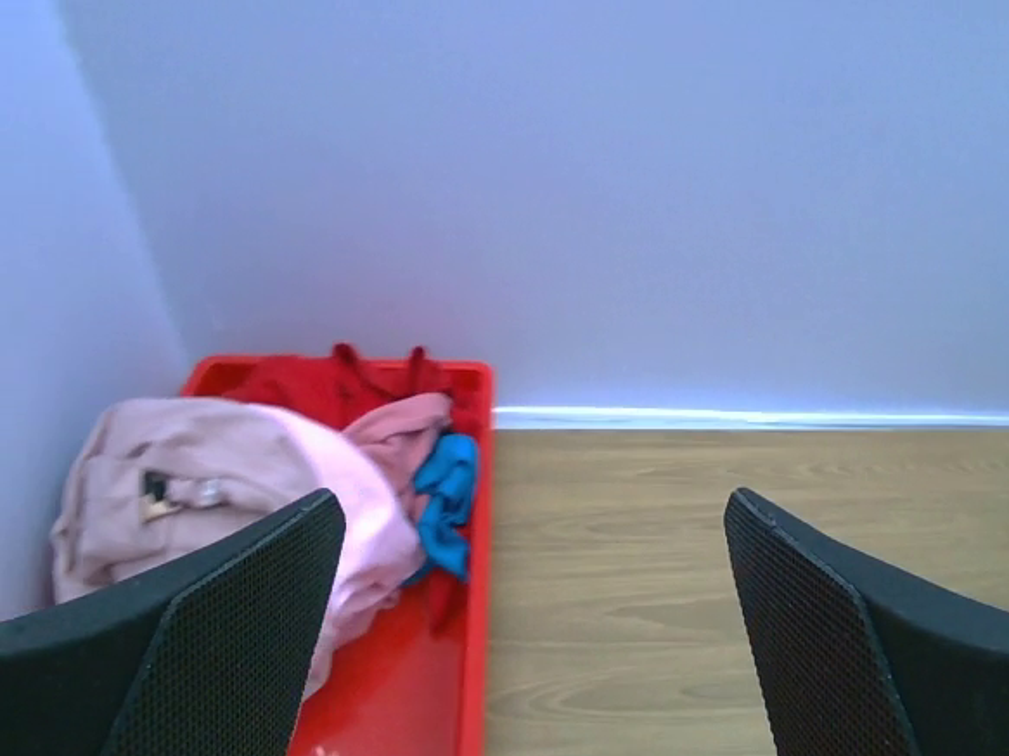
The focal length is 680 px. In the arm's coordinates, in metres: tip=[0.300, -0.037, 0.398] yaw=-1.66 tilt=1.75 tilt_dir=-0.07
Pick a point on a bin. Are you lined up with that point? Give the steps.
Bin: at (390, 736)
Going straight down, the gripper lands: below the picture
Error right in the picture ~ -0.082 m
Error up in the picture ~ 0.123 m
Picture right, in the arm's axes = (cos(yaw), sin(yaw)) = (cos(-1.66), sin(-1.66)) = (-0.089, -0.996)
Picture up, in the arm's axes = (-sin(yaw), cos(yaw)) = (0.996, -0.089)
Move = error right * picture right + error up * picture up = -0.082 * (-0.089, -0.996) + 0.123 * (0.996, -0.089) = (0.130, 0.071) m
New position = tip + move = (0.300, -0.037) + (0.130, 0.071) = (0.430, 0.034) m
Distance to move = sqrt(0.130**2 + 0.071**2) = 0.148 m
Lined up (within 0.02 m)? 0.148 >= 0.02, so no
